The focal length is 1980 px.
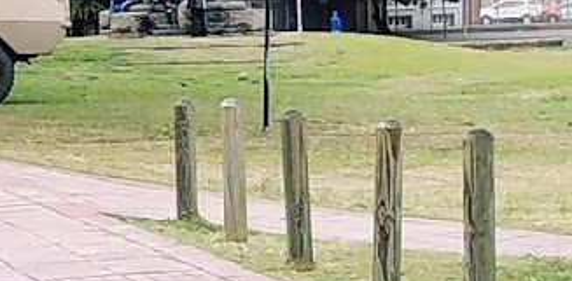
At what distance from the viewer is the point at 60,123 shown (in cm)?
2634

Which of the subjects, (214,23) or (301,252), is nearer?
(301,252)

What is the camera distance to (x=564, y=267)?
11.8 m

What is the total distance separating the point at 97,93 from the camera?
33.7 meters

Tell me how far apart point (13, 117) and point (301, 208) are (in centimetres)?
1639

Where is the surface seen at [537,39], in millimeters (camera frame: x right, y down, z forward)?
(8089, -3259, 64329)

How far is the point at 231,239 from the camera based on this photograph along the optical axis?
12.6 metres

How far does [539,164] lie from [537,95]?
11.7 meters

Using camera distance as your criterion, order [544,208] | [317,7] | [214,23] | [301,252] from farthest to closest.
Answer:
[317,7] → [214,23] → [544,208] → [301,252]

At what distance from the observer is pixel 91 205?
1465 cm

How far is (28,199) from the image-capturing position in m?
14.9

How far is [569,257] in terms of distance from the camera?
41.0ft

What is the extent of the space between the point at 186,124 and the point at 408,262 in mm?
2078

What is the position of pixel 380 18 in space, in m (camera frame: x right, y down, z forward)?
(3.48, -4.51, 73.53)

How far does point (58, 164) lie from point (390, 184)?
30.1 feet

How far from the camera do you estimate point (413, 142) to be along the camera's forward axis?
23850 millimetres

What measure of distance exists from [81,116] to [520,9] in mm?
51408

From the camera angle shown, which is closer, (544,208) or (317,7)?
(544,208)

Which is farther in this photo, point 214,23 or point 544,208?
point 214,23

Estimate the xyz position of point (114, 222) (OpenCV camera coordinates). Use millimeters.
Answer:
(-1160, 557, 13398)

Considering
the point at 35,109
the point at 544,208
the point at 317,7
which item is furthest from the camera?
the point at 317,7

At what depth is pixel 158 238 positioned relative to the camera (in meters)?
12.6

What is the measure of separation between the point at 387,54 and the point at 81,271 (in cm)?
3299
